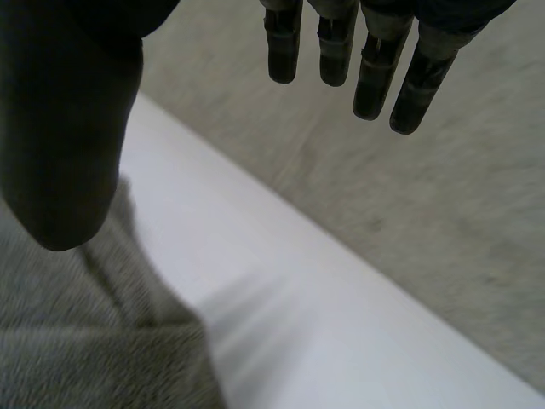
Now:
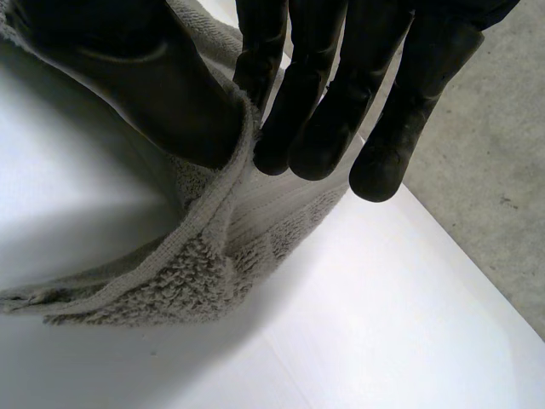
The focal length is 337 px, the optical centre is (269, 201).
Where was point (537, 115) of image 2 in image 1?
[494, 196]
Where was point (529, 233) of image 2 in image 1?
[523, 309]
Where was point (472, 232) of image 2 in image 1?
[467, 316]
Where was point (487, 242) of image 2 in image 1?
[486, 324]
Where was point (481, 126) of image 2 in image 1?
[445, 212]
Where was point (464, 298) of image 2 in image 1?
out of view
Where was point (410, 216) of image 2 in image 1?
[403, 323]
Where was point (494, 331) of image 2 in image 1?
out of view
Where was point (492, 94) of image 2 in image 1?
[446, 181]
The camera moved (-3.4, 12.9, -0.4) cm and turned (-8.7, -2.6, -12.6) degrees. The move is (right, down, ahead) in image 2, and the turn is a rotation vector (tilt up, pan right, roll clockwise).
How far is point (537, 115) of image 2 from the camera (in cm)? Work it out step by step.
In image 1: (494, 196)
Lens distortion: small
With the camera's turn undone = (494, 196) rotated by (8.7, 2.6, 12.6) degrees = (519, 197)
Disparity in y = 197 - 115 = 82 px
Pixels from centre = 197 - 201 = -4 px
Depth = (focal length * move down - pixels from centre * move ahead) / disparity = (337 * 12.9 - (-4) * (-0.4)) / 82 = (4347.3 - 1.6) / 82 = 4345.7 / 82 = 53.0 cm
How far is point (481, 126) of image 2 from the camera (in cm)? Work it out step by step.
In image 1: (445, 212)
Lens distortion: small
With the camera's turn undone = (445, 212) rotated by (8.7, 2.6, 12.6) degrees = (463, 202)
Disparity in y = 202 - 126 = 76 px
Pixels from centre = 202 - 201 = 1 px
Depth = (focal length * move down - pixels from centre * move ahead) / disparity = (337 * 12.9 - 1 * (-0.4)) / 76 = (4347.3 - (-0.4)) / 76 = 4347.7 / 76 = 57.2 cm
